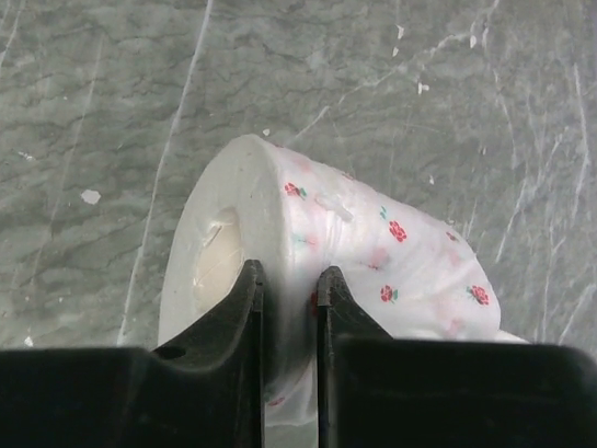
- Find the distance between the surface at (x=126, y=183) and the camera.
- Depth: 21.1 cm.
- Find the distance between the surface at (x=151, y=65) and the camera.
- Depth: 21.6 cm.
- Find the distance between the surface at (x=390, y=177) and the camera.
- Depth: 29.2 cm.
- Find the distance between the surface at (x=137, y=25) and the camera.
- Depth: 21.3 cm.
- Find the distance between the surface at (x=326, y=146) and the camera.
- Depth: 26.7 cm.
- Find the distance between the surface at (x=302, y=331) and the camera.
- Depth: 13.0 cm.
